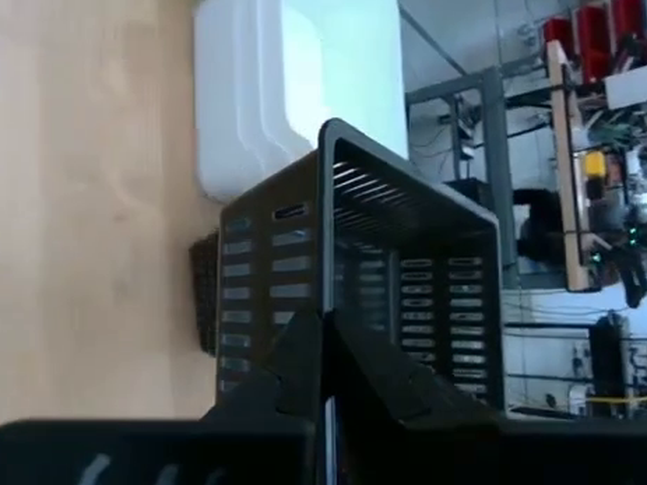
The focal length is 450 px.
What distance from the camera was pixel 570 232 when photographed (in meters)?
2.097

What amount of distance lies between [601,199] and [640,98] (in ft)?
1.500

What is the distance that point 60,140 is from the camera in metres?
0.273

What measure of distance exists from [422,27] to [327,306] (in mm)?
3021

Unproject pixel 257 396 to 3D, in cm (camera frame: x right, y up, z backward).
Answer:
(-0.9, -2.2, -6.3)

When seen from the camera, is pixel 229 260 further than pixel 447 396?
Yes

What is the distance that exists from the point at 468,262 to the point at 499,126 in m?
2.252

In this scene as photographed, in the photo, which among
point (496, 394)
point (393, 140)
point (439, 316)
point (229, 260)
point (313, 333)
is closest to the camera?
point (313, 333)

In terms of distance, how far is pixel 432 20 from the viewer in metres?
2.899

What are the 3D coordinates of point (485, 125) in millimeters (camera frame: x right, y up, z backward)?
(783, 572, -2299)

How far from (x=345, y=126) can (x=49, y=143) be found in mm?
226

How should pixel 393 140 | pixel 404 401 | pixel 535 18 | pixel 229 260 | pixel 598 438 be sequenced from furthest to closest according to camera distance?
pixel 535 18 → pixel 393 140 → pixel 229 260 → pixel 404 401 → pixel 598 438

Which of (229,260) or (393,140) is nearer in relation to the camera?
(229,260)

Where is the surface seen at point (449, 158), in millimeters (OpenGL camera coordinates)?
(713, 480, -2687)

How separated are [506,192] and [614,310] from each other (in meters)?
1.232

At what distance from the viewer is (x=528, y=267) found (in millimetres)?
2420

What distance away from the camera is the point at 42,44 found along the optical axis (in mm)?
267

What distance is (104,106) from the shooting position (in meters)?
0.300

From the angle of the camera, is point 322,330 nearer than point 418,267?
Yes

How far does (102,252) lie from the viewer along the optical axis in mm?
293

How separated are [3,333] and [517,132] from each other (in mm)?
3272

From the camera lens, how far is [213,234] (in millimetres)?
368

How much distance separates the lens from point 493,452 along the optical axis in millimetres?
39
